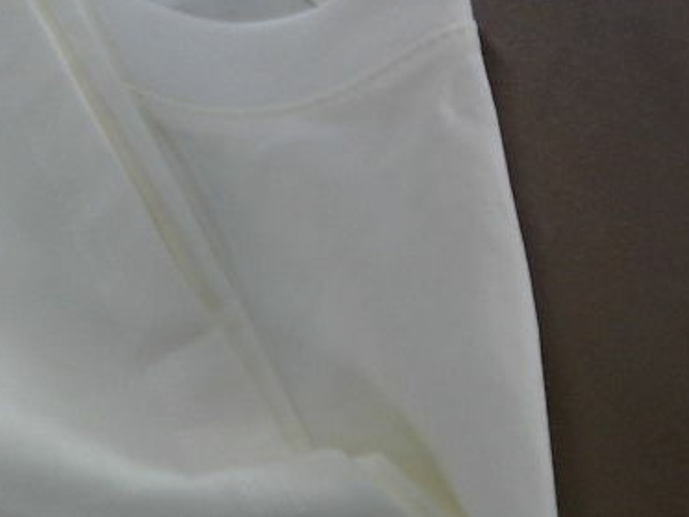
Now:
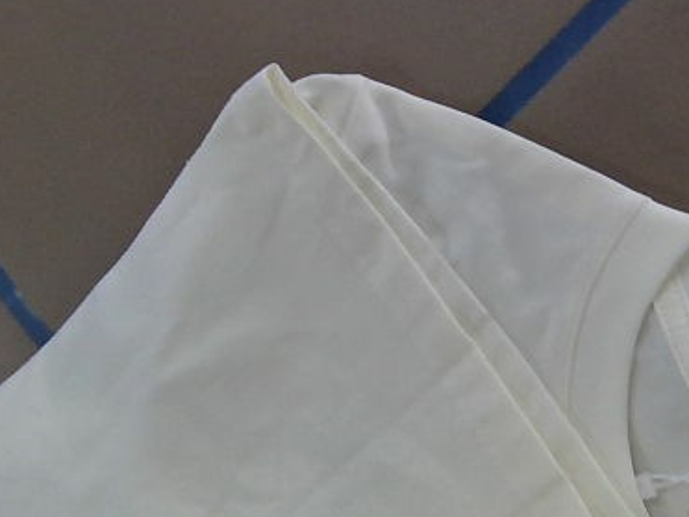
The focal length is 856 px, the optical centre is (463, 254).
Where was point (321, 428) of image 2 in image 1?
out of view
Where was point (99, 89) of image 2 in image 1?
out of view
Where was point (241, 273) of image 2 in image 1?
out of view
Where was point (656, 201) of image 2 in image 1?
out of view
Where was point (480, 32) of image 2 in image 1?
out of view
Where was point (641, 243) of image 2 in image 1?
out of view
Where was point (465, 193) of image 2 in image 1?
out of view
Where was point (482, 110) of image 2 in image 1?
out of view
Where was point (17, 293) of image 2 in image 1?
out of view
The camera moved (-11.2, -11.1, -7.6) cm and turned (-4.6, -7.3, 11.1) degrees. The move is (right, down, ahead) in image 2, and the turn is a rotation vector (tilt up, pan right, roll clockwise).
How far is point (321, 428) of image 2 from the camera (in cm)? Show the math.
Match in image 1: out of view, so can't triangulate
Depth ~ 31.1 cm
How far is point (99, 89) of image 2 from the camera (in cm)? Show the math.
Match in image 1: out of view, so can't triangulate
Depth ~ 35.1 cm
